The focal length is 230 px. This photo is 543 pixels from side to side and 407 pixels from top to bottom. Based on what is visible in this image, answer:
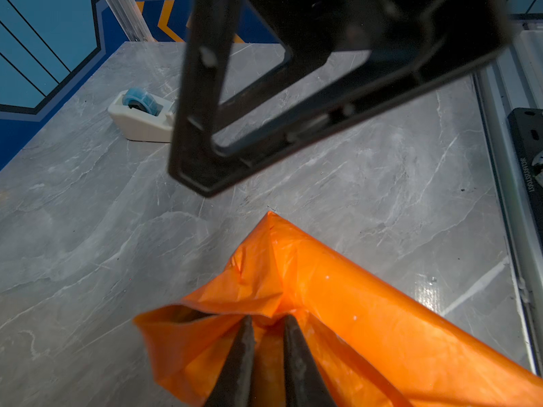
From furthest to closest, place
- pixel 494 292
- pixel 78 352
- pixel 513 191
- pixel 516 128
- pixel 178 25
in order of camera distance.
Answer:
pixel 178 25 > pixel 516 128 > pixel 513 191 > pixel 78 352 > pixel 494 292

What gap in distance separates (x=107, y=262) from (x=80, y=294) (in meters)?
0.04

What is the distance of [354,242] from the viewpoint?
0.801 ft

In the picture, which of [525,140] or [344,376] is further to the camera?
[525,140]

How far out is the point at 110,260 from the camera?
0.892 ft

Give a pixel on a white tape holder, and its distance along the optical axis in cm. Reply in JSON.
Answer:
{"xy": [139, 116], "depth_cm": 32.8}

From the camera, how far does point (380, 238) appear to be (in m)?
0.24

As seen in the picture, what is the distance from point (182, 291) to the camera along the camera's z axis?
0.24m

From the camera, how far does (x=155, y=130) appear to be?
13.27 inches

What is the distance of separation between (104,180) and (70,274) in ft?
0.41

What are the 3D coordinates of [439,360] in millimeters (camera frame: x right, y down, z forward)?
(64, 56, 88)

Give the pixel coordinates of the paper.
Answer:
(340, 309)

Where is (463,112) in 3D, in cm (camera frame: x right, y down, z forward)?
(26.2, -11.7, 30.9)

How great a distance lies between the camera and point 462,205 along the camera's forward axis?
24.8cm

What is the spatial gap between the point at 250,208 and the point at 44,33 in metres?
0.52

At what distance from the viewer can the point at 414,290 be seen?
215 mm

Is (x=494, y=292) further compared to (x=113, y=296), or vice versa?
(x=113, y=296)

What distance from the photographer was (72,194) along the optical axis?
1.082 ft

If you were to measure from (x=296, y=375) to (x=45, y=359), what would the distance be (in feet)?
0.98
